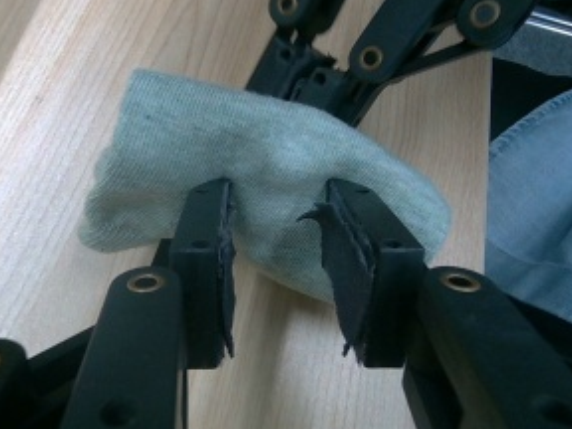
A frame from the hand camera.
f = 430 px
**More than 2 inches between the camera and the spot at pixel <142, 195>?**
Yes.

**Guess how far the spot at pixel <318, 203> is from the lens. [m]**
0.096

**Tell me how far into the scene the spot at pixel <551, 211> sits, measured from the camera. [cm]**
24.5

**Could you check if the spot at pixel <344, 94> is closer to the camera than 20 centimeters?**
Yes.

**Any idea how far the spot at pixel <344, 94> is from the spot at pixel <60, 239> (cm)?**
9.4

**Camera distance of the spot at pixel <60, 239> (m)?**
0.127

